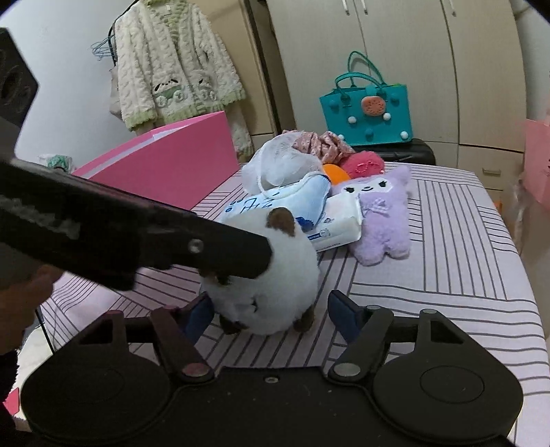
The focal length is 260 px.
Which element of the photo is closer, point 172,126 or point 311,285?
point 311,285

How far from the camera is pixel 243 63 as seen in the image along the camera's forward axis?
3.322ft

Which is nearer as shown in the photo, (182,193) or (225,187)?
(182,193)

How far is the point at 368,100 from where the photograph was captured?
67.2 centimetres

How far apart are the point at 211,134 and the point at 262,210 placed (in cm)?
27.6

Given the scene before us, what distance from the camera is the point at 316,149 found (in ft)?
0.90

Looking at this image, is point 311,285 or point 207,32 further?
point 207,32

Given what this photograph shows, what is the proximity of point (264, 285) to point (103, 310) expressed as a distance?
183 mm

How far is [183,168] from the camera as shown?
314mm

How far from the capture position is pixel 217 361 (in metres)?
0.14

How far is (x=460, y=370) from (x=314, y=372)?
0.04m

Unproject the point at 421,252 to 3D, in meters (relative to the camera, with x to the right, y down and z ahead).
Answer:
(0.122, 0.012, 0.181)

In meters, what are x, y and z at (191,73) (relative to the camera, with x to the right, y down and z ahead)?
(-0.333, -0.689, 0.874)

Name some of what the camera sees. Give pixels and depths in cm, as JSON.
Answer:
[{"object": "purple plush", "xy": [382, 220], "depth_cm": 18.4}]

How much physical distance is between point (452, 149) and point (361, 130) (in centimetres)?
41.8

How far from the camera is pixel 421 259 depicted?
175 mm

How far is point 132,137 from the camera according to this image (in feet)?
4.33

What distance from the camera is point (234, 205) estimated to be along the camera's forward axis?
26.0 cm
